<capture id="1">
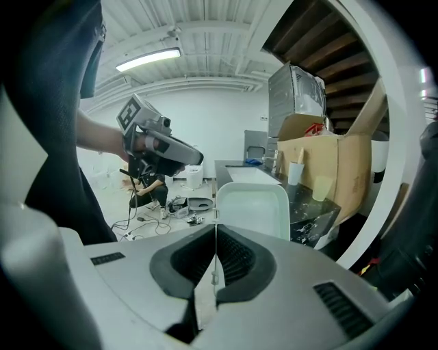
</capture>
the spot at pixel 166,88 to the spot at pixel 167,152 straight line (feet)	10.4
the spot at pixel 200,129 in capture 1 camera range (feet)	8.3
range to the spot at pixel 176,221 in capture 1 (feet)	4.5
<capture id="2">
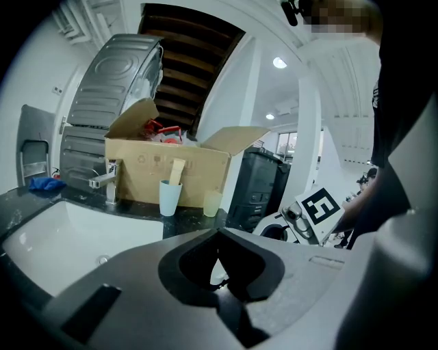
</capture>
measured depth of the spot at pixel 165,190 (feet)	1.1
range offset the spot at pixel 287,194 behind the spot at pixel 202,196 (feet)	2.1
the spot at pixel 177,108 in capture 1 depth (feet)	7.7
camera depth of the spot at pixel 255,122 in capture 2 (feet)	17.0
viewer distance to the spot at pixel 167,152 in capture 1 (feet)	0.5
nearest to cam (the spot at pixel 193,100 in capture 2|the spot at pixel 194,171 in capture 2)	spot at pixel 194,171 in capture 2
